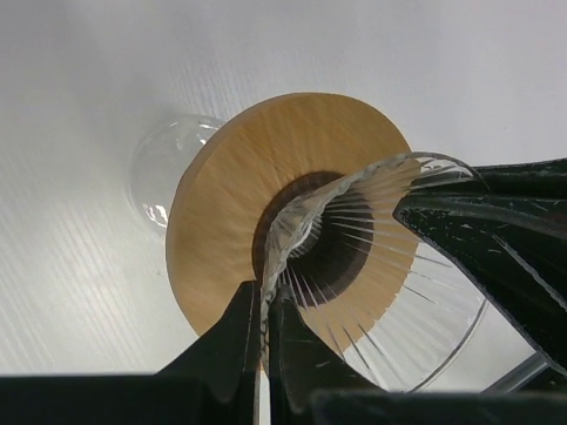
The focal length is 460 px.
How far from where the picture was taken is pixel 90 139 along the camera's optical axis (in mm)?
270

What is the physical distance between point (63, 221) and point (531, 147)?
434 millimetres

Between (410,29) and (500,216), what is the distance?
0.867 feet

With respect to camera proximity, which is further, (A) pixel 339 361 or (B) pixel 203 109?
(B) pixel 203 109

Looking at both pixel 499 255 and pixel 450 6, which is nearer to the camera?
pixel 499 255

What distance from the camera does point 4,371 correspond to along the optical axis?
27.3cm

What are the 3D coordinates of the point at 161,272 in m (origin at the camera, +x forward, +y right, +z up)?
(0.310, -0.084, -0.042)

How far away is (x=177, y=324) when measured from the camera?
1.064 ft

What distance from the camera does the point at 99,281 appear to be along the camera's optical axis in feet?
0.952

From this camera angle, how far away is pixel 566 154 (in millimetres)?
501

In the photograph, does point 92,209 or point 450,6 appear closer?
point 92,209

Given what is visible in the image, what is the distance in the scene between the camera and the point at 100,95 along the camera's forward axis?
26.7 cm

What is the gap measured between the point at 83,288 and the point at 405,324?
29.7cm

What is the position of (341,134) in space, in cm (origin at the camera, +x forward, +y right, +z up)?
(18.2, 2.2, 3.0)

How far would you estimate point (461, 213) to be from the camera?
0.508ft

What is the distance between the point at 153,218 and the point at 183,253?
143 mm

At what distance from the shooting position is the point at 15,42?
0.241 meters
